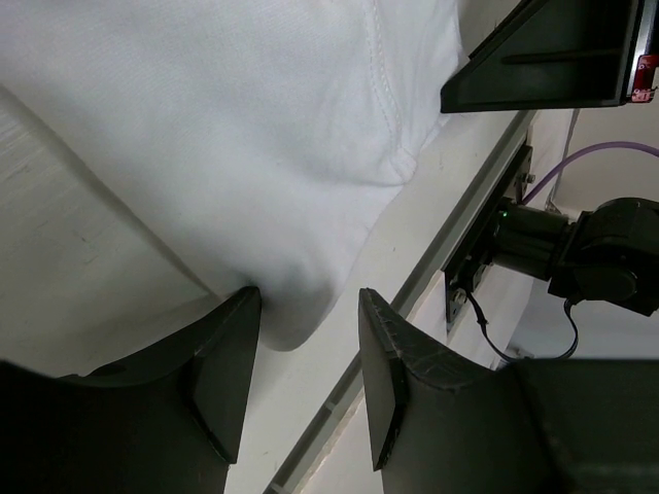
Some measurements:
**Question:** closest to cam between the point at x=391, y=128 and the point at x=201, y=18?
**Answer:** the point at x=201, y=18

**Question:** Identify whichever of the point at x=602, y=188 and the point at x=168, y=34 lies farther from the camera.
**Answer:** the point at x=602, y=188

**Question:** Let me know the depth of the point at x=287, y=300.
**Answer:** 15.7 centimetres

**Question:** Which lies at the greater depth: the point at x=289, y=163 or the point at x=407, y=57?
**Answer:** the point at x=407, y=57

